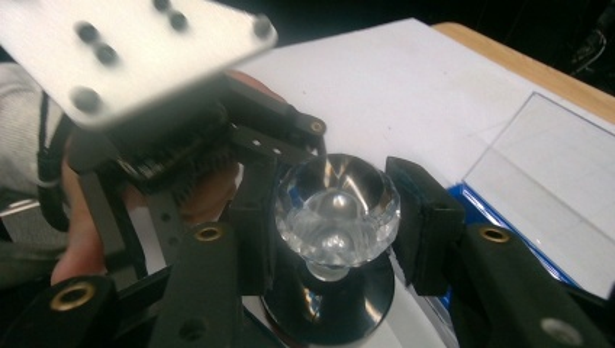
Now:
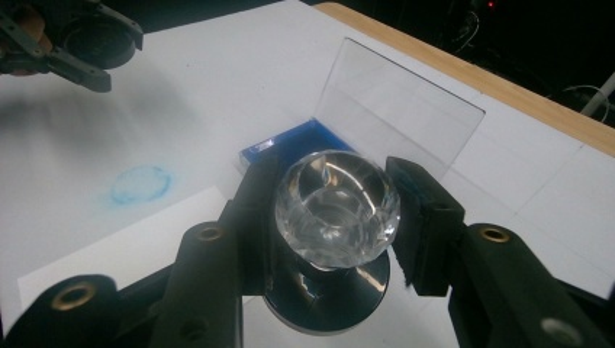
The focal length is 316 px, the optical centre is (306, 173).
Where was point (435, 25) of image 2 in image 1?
[550, 45]
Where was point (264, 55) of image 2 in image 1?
[386, 86]
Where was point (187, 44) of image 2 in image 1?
[302, 66]
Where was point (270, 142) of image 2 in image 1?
hidden
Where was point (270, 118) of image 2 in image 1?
hidden
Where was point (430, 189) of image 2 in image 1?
on the gripper
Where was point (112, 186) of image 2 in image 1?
hidden
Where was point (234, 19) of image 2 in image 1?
[349, 40]
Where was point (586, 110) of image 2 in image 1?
out of view
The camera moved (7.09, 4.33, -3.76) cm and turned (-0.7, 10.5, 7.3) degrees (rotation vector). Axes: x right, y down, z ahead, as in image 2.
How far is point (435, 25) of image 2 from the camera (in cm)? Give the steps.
Same point in image 1: (550, 45)
Lens distortion: small
With the camera's turn undone = (550, 45) rotated by (0.7, -10.5, -7.3) degrees = (454, 31)
Parallax in x = 454 - 435 = 19 px
Pixels from centre = 454 - 306 = 148 px
Depth = (focal length · move right - pixels from centre · move ahead) / parallax = (316 · 7.09 - 148 · (-3.76)) / 19 = (2240.44 - (-556.48)) / 19 = 2796.92 / 19 = 147.2 cm
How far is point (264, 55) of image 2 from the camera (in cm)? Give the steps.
Same point in image 1: (386, 86)
Lens distortion: small
With the camera's turn undone = (386, 86) rotated by (0.7, -10.5, -7.3) degrees = (315, 78)
Parallax in x = 315 - 264 = 51 px
Pixels from centre = 315 - 306 = 9 px
Depth = (focal length · move right - pixels from centre · move ahead) / parallax = (316 · 7.09 - 9 · (-3.76)) / 51 = (2240.44 - (-33.84)) / 51 = 2274.28 / 51 = 44.6 cm
